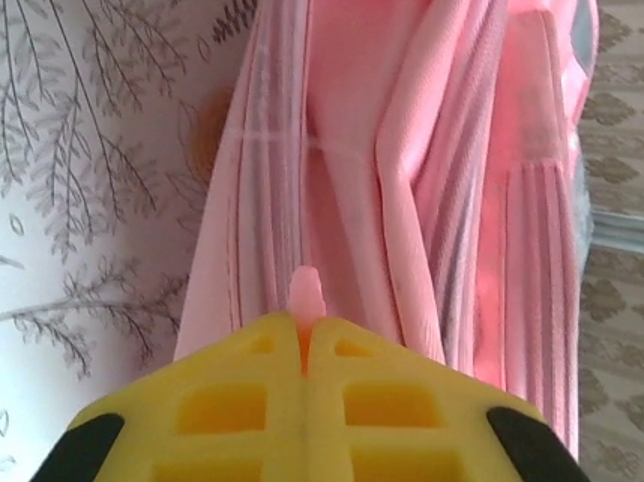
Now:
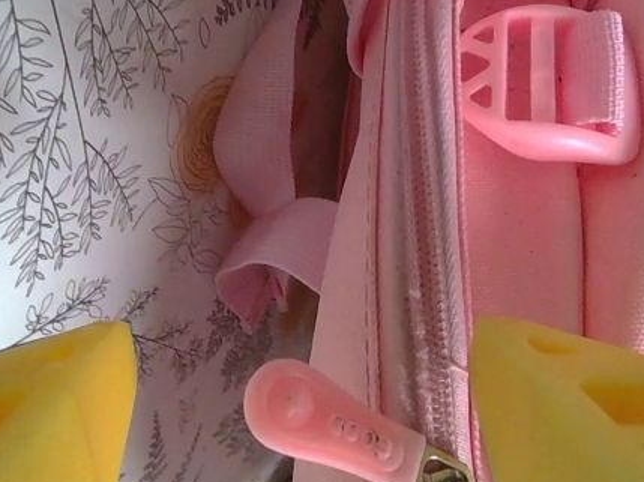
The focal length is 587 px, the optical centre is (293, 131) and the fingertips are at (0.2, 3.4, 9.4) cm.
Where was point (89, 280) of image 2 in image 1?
[119, 258]
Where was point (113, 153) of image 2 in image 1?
[128, 148]
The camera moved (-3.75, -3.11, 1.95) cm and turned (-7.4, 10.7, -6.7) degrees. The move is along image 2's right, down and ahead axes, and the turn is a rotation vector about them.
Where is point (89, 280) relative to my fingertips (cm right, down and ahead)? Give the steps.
In image 1: (119, 258)
Lens distortion: small
With the camera's turn undone = (119, 258) rotated by (7.4, -10.7, 6.7) degrees = (-15, 158)
Parallax in y = 158 - 280 = -122 px
Pixels from centre = 158 - 131 = 27 px
Depth = (focal length · move down - pixels from centre · move ahead) / parallax = (587 · (-3.11) - 27 · 1.95) / (-122) = (-1825.57 - 52.65) / (-122) = -1878.22 / (-122) = 15.4 cm
Right of the camera = (x - centre x) · depth / focal length = (89 - 293) · 15.4 / 587 = -5.4 cm
Down from the camera = (y - centre y) · depth / focal length = (280 - 131) · 15.4 / 587 = 3.9 cm
Offset = (right, down, depth) - fingertips = (-5.4, 3.9, 15.4) - (0.2, 3.4, 9.4) = (-5.6, 0.5, 6.0) cm
Would closing now pinch that exact spot? no
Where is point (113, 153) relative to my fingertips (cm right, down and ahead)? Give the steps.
In image 1: (128, 148)
Lens distortion: small
With the camera's turn undone = (128, 148) rotated by (7.4, -10.7, 6.7) degrees = (4, 43)
Parallax in y = 43 - 153 = -110 px
Pixels from centre = 43 - 131 = -88 px
Depth = (focal length · move down - pixels from centre · move ahead) / parallax = (587 · (-3.11) - (-88) · 1.95) / (-110) = (-1825.57 - (-171.6)) / (-110) = -1653.97 / (-110) = 15.0 cm
Right of the camera = (x - centre x) · depth / focal length = (113 - 293) · 15.0 / 587 = -4.6 cm
Down from the camera = (y - centre y) · depth / focal length = (153 - 131) · 15.0 / 587 = 0.6 cm
Offset = (right, down, depth) - fingertips = (-4.6, 0.6, 15.0) - (0.2, 3.4, 9.4) = (-4.8, -2.8, 5.6) cm
Would closing now pinch that exact spot? no
